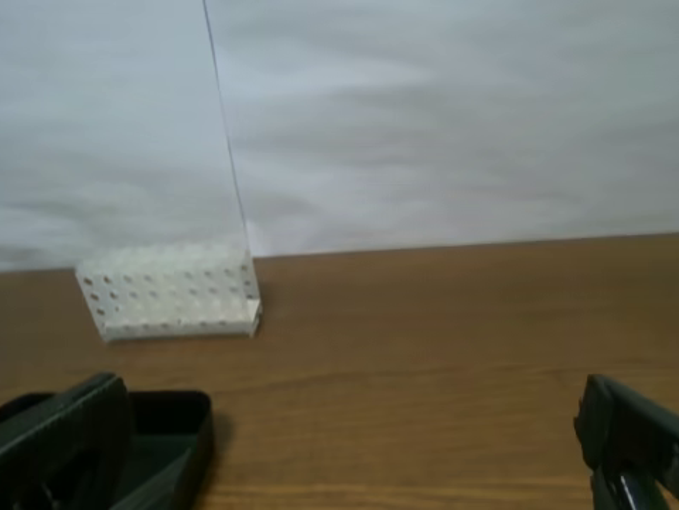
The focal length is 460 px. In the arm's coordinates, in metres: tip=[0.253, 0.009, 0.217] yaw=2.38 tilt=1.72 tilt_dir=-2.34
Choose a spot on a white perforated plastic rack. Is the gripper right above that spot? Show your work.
White perforated plastic rack: pixel (177, 289)
Going straight down, the gripper lands: below the picture
Offset right in the picture: about -0.228 m
Offset up in the picture: about 0.335 m
Picture right, in the arm's axes = (cos(yaw), sin(yaw)) = (cos(2.38), sin(2.38)) = (-0.724, 0.690)
Picture up, in the arm's axes = (-sin(yaw), cos(yaw)) = (-0.690, -0.724)
Move = offset right * picture right + offset up * picture up = -0.228 * (-0.724, 0.690) + 0.335 * (-0.690, -0.724) = (-0.066, -0.400) m
Target = tip + move = (0.253, 0.009) + (-0.066, -0.400) = (0.187, -0.391) m
Distance to move = sqrt((-0.066)^2 + (-0.400)^2) = 0.405 m
Lined up (within 0.02 m)? 0.405 >= 0.02, so no
